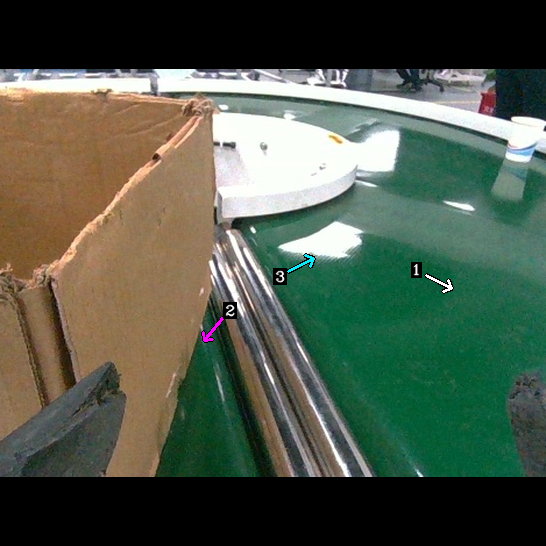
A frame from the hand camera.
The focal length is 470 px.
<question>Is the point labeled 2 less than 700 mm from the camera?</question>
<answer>Yes.</answer>
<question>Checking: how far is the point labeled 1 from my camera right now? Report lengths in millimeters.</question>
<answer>Approximately 572 mm.</answer>
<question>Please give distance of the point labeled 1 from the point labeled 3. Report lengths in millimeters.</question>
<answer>Approximately 176 mm.</answer>
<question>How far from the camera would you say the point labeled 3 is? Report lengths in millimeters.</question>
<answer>Approximately 620 mm.</answer>
